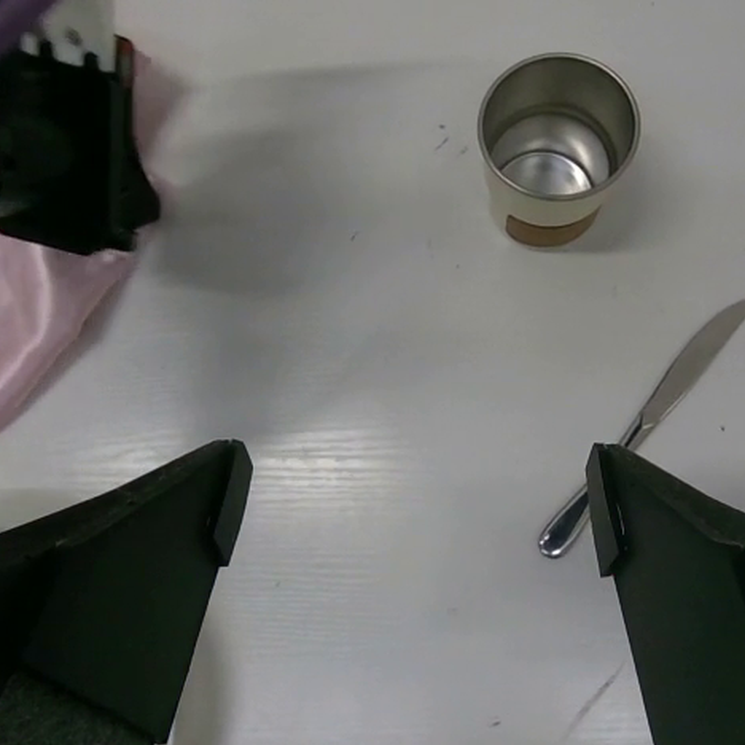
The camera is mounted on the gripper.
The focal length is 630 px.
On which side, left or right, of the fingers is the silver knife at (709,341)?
Right.
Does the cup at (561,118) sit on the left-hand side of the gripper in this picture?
No.
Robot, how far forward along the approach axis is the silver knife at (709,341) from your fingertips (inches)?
About 6.6 in.
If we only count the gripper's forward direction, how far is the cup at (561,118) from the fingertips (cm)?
About 24.5 cm.
